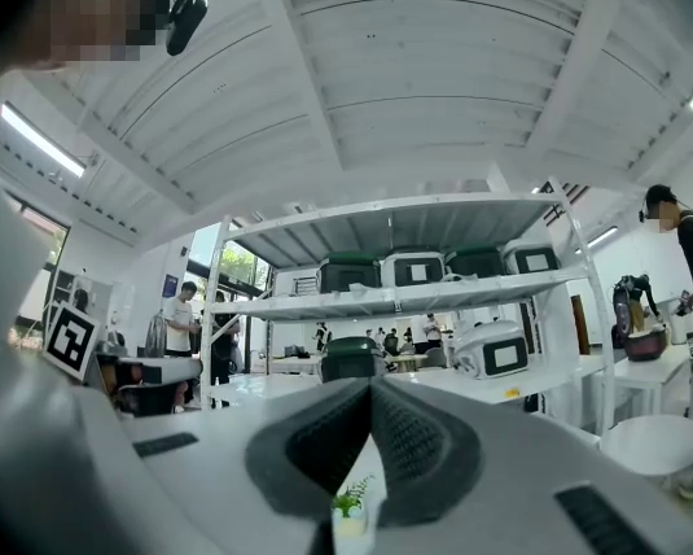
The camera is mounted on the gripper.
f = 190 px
As far as I can tell, the surface at (311, 248) is 4 feet from the camera.
The distance from the camera to the surface at (320, 154) is 6 feet.
In this image, the depth of the surface at (235, 156) is roughly 6 feet.
Of the surface at (227, 291) and the surface at (504, 123), the lower depth value goes to the surface at (504, 123).
In camera coordinates, the surface at (463, 136) has a depth of 5 feet.
The vector from the surface at (463, 136) to the surface at (384, 370) has a length of 7 feet.
From where the picture was taken, the surface at (384, 370) is about 3 feet away.
